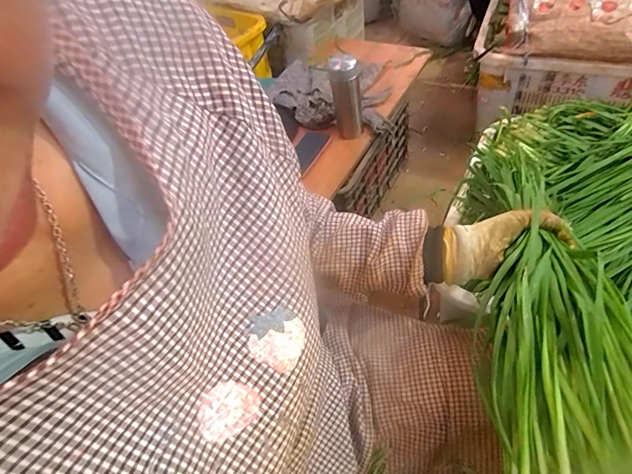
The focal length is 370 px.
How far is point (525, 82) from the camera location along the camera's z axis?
101.1 cm

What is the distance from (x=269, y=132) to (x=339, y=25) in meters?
1.450

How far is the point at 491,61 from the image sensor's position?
0.997 meters

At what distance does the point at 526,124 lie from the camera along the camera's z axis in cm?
70.5

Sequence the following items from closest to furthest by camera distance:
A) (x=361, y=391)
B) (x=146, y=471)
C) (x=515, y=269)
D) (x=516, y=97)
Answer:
(x=146, y=471), (x=515, y=269), (x=361, y=391), (x=516, y=97)

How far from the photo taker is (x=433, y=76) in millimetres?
1647

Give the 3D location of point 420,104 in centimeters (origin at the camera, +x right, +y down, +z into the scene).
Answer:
(45.1, -56.6, 156.4)

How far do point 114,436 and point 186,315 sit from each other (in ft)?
0.222

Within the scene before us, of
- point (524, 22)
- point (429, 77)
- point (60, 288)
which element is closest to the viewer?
point (60, 288)

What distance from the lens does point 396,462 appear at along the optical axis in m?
0.419

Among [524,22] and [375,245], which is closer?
[375,245]

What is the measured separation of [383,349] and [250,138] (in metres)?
0.310

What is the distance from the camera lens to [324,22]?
1.384 m

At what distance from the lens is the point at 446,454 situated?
38.8cm

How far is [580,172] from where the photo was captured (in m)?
0.579

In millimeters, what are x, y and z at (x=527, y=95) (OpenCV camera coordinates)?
(613, -409, 1022)

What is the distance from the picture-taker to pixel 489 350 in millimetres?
355

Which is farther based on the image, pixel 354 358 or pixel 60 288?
pixel 354 358

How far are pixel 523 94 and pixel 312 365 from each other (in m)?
1.084

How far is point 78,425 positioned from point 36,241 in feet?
0.280

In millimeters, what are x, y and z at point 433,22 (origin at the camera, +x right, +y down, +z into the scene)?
(550, -993, 1688)

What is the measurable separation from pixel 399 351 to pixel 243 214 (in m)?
0.280

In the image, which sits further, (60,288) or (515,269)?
(515,269)
